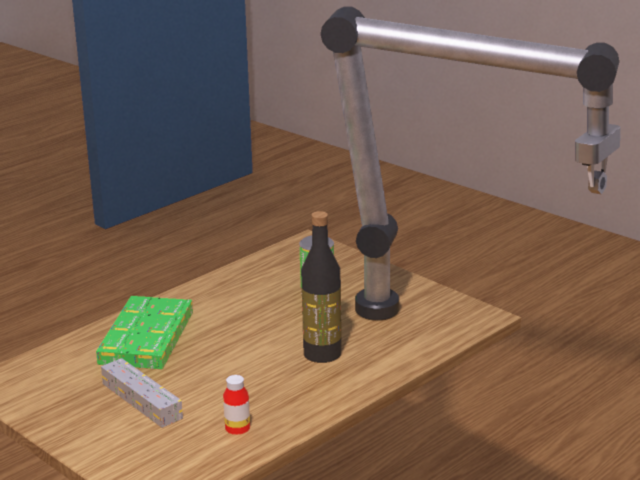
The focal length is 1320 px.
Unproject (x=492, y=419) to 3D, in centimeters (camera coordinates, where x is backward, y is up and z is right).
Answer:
(-383.6, -52.3, 50.2)

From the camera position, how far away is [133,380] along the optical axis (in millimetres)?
2451

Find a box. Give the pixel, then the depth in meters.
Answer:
[142, 392], 2.413 meters

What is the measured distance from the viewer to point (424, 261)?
4775 millimetres

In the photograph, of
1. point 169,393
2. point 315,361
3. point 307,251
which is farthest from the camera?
point 307,251

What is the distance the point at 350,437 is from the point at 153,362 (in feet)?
4.321

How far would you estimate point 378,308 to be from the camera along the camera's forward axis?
2.706 metres

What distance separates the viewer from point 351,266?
2950 millimetres

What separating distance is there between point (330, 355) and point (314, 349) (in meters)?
0.034

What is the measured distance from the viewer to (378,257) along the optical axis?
2.662 m

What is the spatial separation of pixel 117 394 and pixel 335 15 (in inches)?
32.42

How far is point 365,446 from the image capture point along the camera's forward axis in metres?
3.724

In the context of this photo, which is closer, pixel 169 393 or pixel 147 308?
pixel 169 393

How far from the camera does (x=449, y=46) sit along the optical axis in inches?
96.44

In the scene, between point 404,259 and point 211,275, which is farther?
point 404,259

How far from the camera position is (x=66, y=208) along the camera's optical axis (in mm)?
5263

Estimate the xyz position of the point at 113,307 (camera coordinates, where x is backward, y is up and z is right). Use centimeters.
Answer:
(-450.1, -23.1, -70.6)

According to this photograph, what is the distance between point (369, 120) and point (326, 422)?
60.0cm
